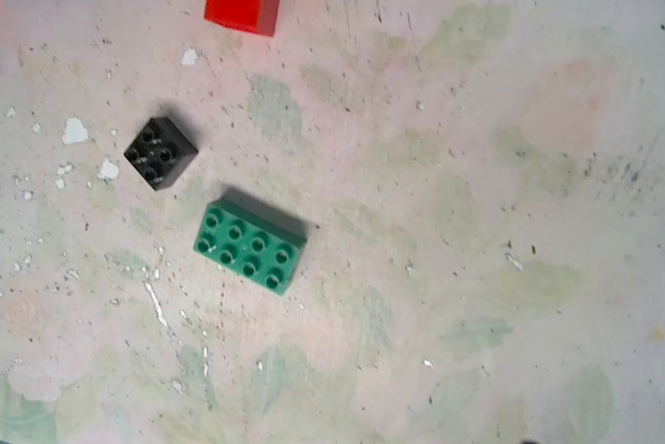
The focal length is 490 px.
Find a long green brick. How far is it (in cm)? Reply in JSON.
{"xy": [240, 241], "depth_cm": 30.0}
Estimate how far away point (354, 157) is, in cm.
29.6
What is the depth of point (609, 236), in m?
0.265
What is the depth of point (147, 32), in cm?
32.0
